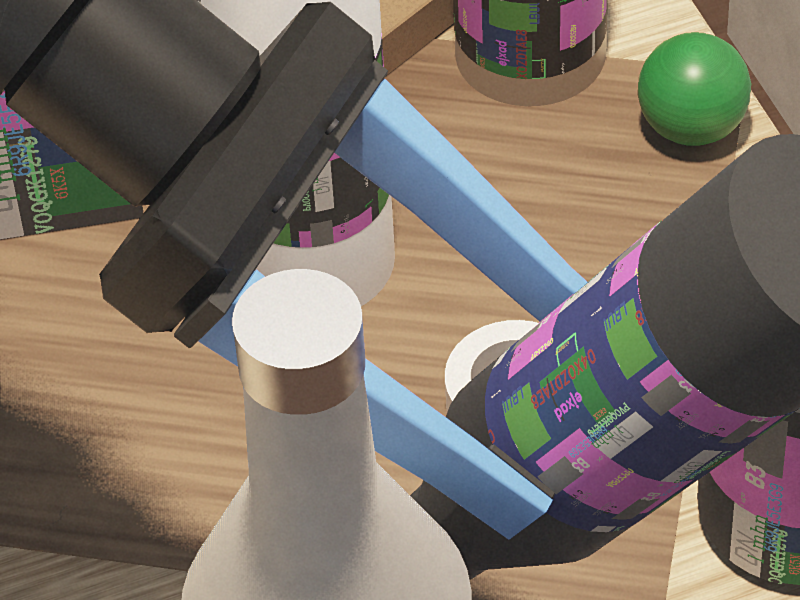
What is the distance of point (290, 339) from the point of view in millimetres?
667

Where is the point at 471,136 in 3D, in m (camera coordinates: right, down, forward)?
(0.027, -0.063, 1.119)

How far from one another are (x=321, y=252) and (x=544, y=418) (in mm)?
276

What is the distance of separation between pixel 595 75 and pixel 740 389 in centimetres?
42.1

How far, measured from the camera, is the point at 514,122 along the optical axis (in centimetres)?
112.3

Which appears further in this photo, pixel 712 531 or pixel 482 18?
pixel 482 18

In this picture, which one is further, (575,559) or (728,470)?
(728,470)

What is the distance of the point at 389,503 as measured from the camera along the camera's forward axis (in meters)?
0.723

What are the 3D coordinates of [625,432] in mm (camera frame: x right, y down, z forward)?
(58, 34, 754)

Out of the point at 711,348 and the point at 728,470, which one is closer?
the point at 711,348

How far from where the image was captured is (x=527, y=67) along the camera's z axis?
111.2 centimetres

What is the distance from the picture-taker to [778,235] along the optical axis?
0.714 meters

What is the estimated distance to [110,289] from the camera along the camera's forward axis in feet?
2.519

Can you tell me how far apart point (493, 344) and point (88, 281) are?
15.9cm

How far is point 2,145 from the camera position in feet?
3.464

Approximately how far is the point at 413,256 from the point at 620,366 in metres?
0.341

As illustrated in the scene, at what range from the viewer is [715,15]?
2068 millimetres
